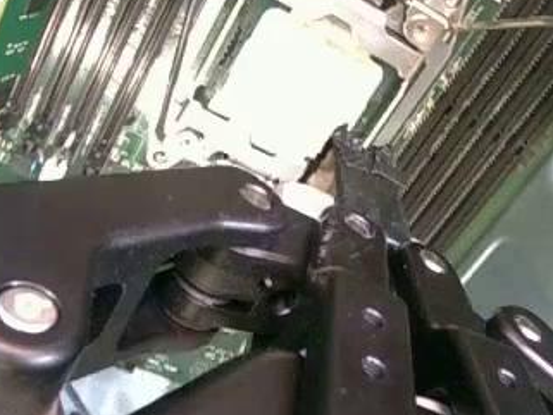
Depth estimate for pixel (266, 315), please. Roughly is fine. About 0.11 m.
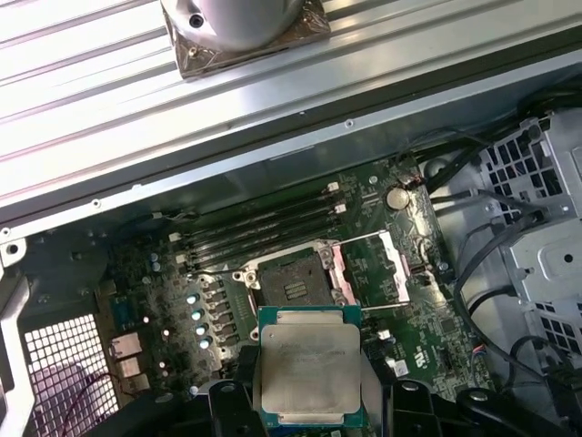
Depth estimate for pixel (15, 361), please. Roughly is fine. About 0.20 m.
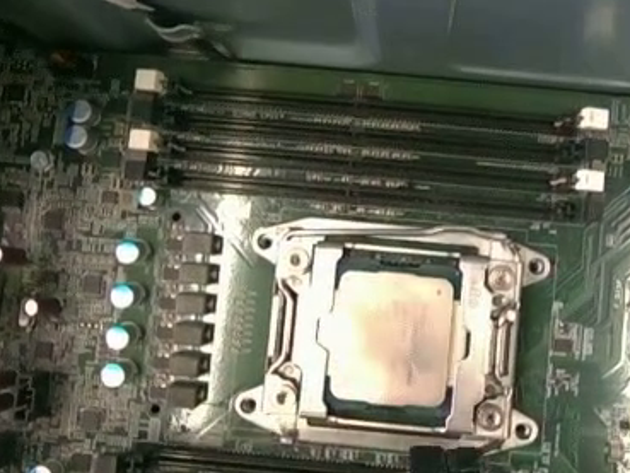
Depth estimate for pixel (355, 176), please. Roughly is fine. About 0.23 m.
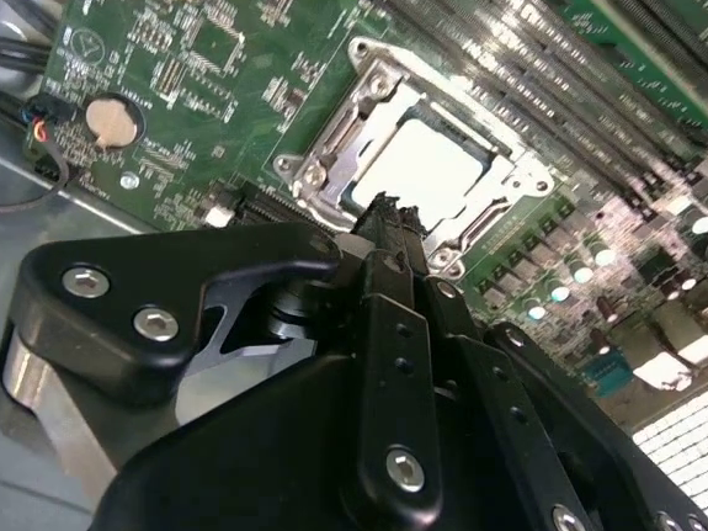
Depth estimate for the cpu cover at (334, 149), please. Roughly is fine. About 0.19 m.
